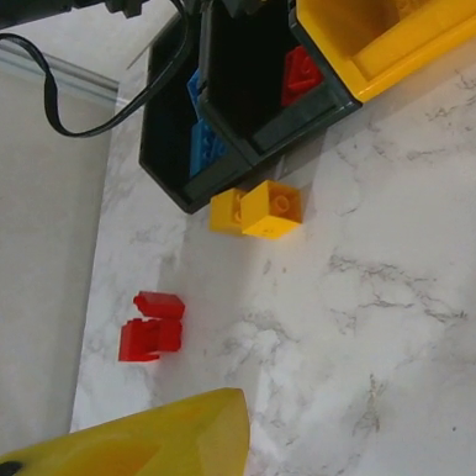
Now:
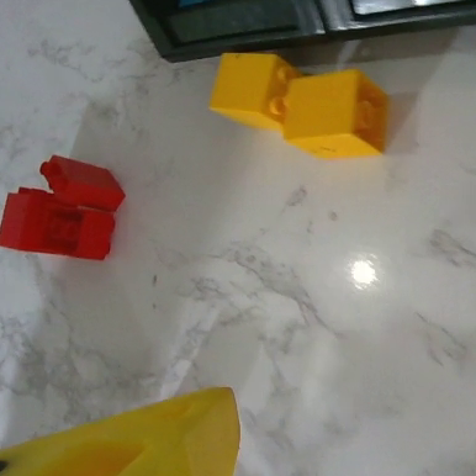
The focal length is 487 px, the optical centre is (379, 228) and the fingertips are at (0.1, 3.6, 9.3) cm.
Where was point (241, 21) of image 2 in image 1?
[215, 177]
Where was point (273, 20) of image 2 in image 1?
[227, 170]
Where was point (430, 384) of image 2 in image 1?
[342, 349]
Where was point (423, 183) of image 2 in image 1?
[322, 231]
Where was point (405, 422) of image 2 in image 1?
[334, 380]
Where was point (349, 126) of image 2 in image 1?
[267, 212]
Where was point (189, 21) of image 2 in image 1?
[193, 186]
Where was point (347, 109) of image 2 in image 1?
[266, 203]
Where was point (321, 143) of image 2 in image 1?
[261, 228]
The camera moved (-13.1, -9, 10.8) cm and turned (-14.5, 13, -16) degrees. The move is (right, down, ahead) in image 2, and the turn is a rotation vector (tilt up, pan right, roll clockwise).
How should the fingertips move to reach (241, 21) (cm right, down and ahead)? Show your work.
Match in image 1: (215, 177)
Lens distortion: small
Without the rotation = (215, 177) rotated by (14.5, -13, 16) degrees = (106, -37)
Disparity in x = 106 - 241 = -135 px
Pixels from centre = 106 - 379 = -273 px
Depth = (focal length * move right - pixels from centre * move ahead) / disparity = (487 * (-13.1) - (-273) * 10.8) / (-135) = (-6379.7 - (-2948.4)) / (-135) = -3431.3 / (-135) = 25.4 cm
Right of the camera = (x - centre x) * depth / focal length = (241 - 379) * 25.4 / 487 = -7.2 cm
Down from the camera = (y - centre y) * depth / focal length = (21 - 228) * 25.4 / 487 = -10.8 cm
From the fingertips = (right, down, depth) - fingertips = (-7.2, -10.8, 25.4) - (0.1, 3.6, 9.3) = (-7.3, -14.4, 16.1) cm
Would closing now pinch that exact spot? no
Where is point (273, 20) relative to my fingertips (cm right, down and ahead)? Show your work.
Match in image 1: (227, 170)
Lens distortion: small
Without the rotation = (227, 170) rotated by (14.5, -13, 16) degrees = (122, -41)
Disparity in x = 122 - 273 = -151 px
Pixels from centre = 122 - 379 = -257 px
Depth = (focal length * move right - pixels from centre * move ahead) / disparity = (487 * (-13.1) - (-257) * 10.8) / (-151) = (-6379.7 - (-2775.6)) / (-151) = -3604.1 / (-151) = 23.9 cm
Right of the camera = (x - centre x) * depth / focal length = (273 - 379) * 23.9 / 487 = -5.2 cm
Down from the camera = (y - centre y) * depth / focal length = (20 - 228) * 23.9 / 487 = -10.2 cm
From the fingertips = (right, down, depth) - fingertips = (-5.2, -10.2, 23.9) - (0.1, 3.6, 9.3) = (-5.3, -13.8, 14.6) cm
Would closing now pinch that exact spot? no
